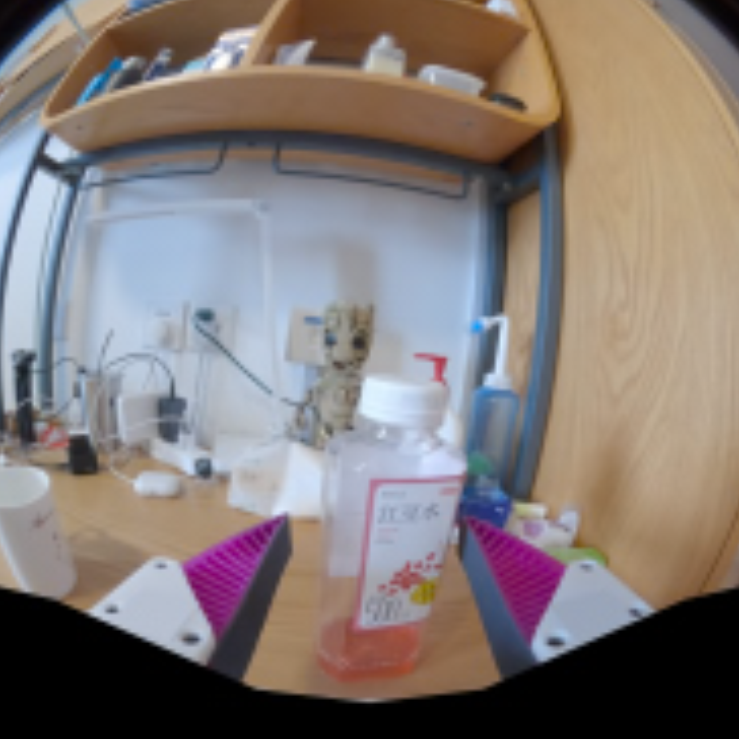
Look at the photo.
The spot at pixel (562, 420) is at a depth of 41 cm.
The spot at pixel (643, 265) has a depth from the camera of 28 cm.
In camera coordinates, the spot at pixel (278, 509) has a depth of 37 cm.
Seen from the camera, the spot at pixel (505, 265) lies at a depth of 58 cm.
